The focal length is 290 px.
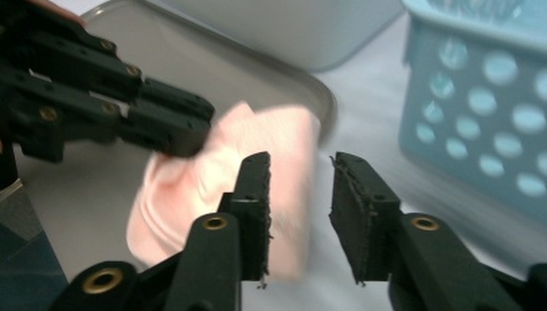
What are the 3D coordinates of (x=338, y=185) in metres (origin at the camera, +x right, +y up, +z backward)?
(0.021, -0.010, -0.095)

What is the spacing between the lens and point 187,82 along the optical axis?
0.227 meters

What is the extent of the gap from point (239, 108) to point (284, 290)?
0.094m

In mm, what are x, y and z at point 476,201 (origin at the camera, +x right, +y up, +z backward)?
(97, -22, -138)

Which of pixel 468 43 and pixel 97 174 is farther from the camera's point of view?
pixel 97 174

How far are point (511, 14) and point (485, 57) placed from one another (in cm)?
16.1

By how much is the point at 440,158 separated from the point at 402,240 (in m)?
0.094

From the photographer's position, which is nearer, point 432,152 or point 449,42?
point 449,42

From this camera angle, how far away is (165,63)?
0.812 ft

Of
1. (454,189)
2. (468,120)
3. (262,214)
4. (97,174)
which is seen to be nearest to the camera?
(262,214)

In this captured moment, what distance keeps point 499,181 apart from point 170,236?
14.1 cm

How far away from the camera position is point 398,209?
0.072 meters

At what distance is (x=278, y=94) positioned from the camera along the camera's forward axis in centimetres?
20.2

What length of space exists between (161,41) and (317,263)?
24.1cm

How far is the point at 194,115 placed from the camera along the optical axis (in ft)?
0.522

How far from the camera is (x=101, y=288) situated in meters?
0.053

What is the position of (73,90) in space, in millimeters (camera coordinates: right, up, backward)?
(-88, 28, -128)

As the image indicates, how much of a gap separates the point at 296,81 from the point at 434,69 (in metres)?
0.106

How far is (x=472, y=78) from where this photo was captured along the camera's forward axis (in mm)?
103

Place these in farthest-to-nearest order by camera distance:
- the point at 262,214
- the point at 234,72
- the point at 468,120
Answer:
the point at 234,72 > the point at 468,120 > the point at 262,214

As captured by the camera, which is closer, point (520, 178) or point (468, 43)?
point (468, 43)

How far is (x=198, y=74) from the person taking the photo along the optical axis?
231 mm

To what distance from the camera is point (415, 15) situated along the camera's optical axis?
0.100 m
